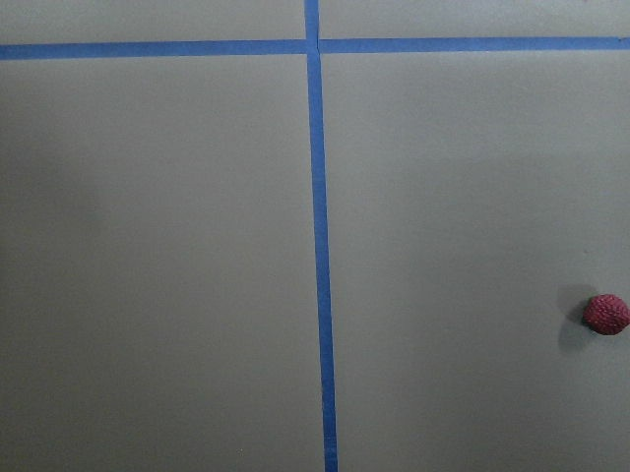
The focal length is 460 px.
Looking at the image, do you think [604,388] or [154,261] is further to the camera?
[604,388]

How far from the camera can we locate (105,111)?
12.37 inches

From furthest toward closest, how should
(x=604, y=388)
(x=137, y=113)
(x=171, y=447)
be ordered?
(x=604, y=388) > (x=171, y=447) > (x=137, y=113)

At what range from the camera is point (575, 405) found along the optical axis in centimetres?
36.5

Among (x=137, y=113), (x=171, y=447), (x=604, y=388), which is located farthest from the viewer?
(x=604, y=388)

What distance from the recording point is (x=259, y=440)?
0.34 meters

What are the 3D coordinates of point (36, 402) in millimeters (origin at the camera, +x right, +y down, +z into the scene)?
(-200, 118, 327)

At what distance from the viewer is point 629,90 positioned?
34.6 cm

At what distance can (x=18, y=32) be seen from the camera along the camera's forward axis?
305mm

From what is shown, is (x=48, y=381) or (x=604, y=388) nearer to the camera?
(x=48, y=381)

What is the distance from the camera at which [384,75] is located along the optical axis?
0.33 meters

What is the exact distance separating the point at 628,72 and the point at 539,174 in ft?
0.34

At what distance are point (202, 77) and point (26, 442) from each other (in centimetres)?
29.1

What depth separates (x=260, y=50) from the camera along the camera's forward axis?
320 millimetres

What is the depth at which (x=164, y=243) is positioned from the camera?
1.068 feet

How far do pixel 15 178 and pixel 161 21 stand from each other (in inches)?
5.80

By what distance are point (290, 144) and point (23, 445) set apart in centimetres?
29.2

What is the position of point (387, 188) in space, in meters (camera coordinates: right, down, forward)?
(0.053, -0.037, 0.336)

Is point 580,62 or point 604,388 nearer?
point 580,62

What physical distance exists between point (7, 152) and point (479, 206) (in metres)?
0.34

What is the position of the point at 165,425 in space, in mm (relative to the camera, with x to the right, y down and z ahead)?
(-110, 138, 337)

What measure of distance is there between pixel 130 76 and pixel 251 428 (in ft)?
0.88

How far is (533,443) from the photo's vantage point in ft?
1.20
